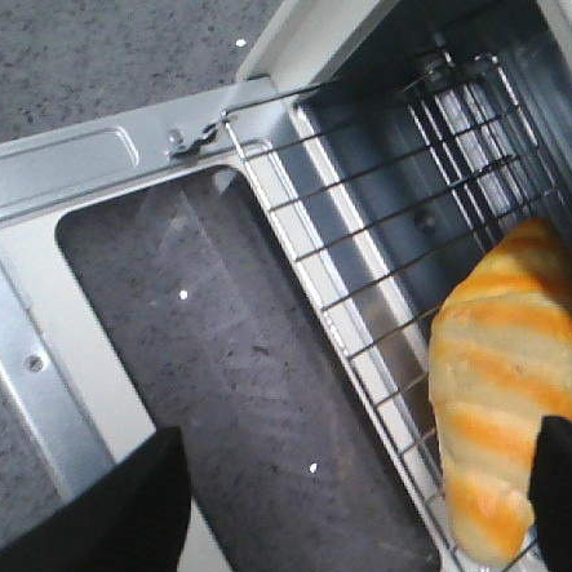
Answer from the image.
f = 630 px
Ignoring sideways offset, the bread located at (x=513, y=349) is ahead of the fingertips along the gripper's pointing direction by 124 mm.
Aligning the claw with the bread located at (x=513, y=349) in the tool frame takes 58 mm to the right and 35 mm down.
